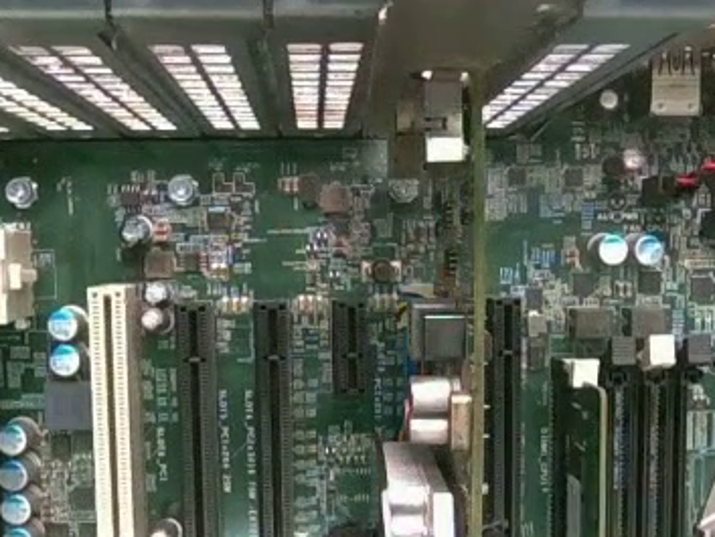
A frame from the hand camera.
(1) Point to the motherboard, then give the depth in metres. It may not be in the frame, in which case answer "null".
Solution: (227, 238), 0.21 metres
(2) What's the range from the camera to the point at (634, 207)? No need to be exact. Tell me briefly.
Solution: 0.22 metres or so.
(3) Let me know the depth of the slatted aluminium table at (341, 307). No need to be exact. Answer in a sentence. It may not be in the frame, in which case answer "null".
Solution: null
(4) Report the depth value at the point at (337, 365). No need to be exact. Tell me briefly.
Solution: 0.21 metres.
